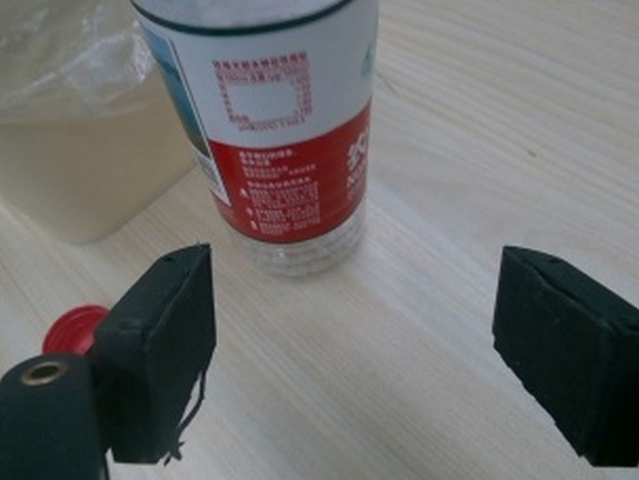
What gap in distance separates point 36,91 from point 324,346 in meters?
0.14

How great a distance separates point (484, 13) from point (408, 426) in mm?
255

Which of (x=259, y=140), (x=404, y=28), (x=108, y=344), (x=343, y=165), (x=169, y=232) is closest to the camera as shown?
(x=108, y=344)

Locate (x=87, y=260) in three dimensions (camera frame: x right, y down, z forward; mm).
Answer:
(-113, 10, 220)

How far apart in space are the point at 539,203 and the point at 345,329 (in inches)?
4.32

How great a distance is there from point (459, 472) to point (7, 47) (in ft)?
0.67

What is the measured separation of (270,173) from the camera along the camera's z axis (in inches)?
5.39

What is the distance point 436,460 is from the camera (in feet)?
0.54

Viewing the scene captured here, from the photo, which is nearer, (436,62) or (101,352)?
(101,352)

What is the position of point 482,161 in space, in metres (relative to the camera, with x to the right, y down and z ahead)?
(0.082, -0.040, 0.230)

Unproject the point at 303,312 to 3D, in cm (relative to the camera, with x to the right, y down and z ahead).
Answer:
(-0.7, 3.1, 19.7)

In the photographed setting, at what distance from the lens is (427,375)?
0.18 meters

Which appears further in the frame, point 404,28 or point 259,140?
point 404,28

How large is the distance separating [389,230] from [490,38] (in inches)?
5.94

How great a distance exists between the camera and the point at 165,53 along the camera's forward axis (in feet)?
0.35

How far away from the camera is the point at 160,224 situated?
0.747 ft

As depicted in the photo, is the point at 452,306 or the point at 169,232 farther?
the point at 169,232

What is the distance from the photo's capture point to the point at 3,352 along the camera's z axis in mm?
199

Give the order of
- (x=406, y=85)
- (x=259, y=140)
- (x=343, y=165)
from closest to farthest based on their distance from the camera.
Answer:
1. (x=259, y=140)
2. (x=343, y=165)
3. (x=406, y=85)

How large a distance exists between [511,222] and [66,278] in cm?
21.1

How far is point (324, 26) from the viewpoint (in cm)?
10.2

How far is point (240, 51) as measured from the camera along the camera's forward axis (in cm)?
10.1

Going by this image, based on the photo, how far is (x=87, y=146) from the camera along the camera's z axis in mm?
185
